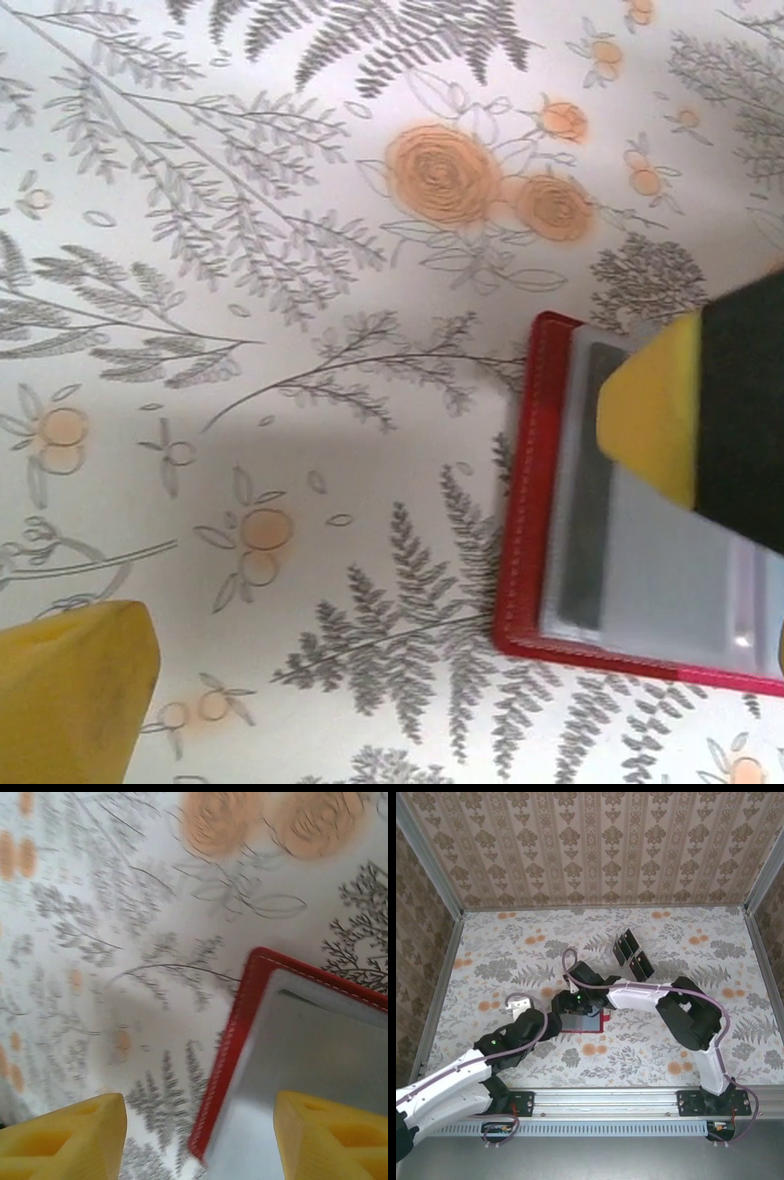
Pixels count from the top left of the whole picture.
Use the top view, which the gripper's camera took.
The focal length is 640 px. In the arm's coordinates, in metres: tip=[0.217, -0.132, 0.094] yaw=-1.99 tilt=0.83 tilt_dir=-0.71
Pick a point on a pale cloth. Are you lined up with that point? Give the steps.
Pale cloth: pixel (176, 245)
Where the gripper would land if lowered straight down: (374, 619)
Error right in the image ≈ -0.062 m
Error up in the image ≈ 0.104 m
Image right, in the arm's axes = (cos(yaw), sin(yaw)) = (cos(-1.99), sin(-1.99)) = (-0.407, -0.913)
Image up, in the arm's axes = (-sin(yaw), cos(yaw)) = (0.913, -0.407)
Move = error right · image right + error up · image up = -0.062 · (-0.407, -0.913) + 0.104 · (0.913, -0.407) = (0.120, 0.014) m
Target = tip + move = (0.217, -0.132) + (0.120, 0.014) = (0.337, -0.118) m
Distance to move = √(0.120² + 0.014²) = 0.121 m
Lined up (within 0.02 m)? 0.121 ≥ 0.02, so no
